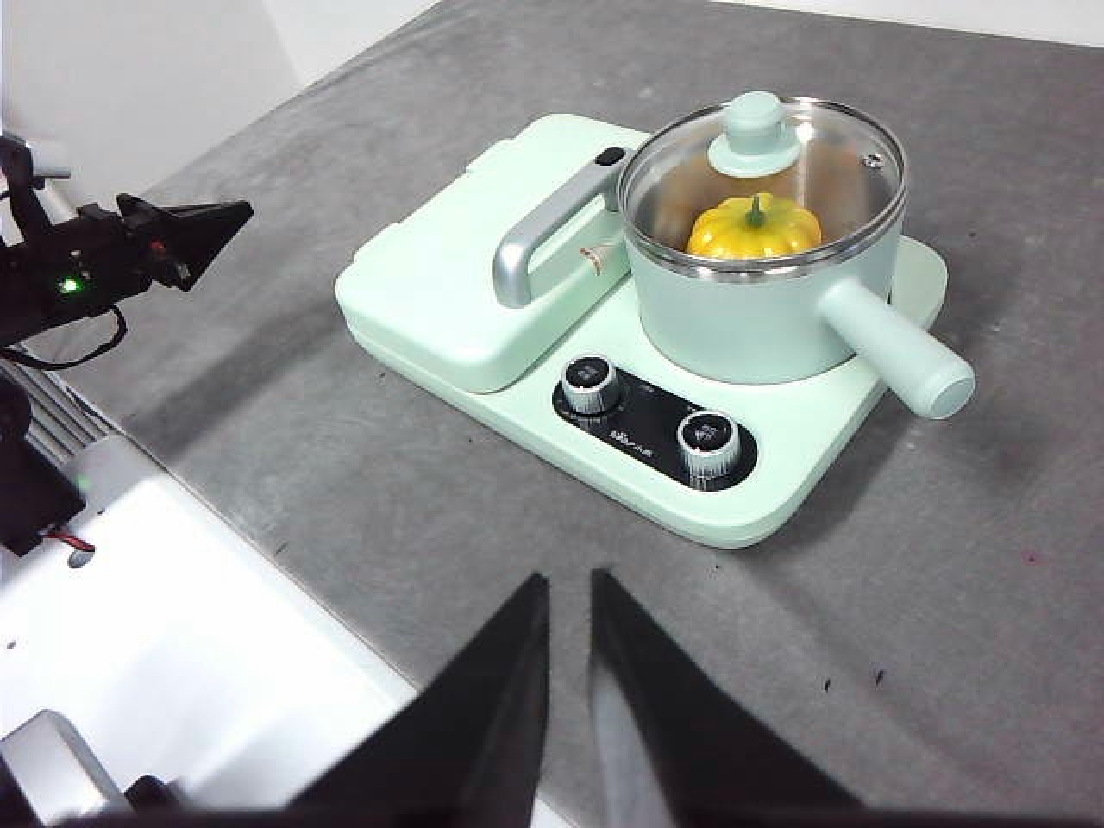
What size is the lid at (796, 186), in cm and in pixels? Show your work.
True size ≈ 15.7 cm
Opposite edges: (618, 186), (904, 186)
Apparent size = 904 − 618 = 286 px
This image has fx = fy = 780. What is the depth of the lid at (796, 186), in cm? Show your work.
Distance from the camera = focal length × true size ÷ apparent size = 780 × 15.7 ÷ 286 = 42.8 cm
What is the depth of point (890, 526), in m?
0.442
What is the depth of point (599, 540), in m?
0.473
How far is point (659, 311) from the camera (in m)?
0.461
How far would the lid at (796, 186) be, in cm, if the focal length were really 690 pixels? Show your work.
Distance from the camera = focal length × true size ÷ apparent size = 690 × 15.7 ÷ 286 = 37.9 cm
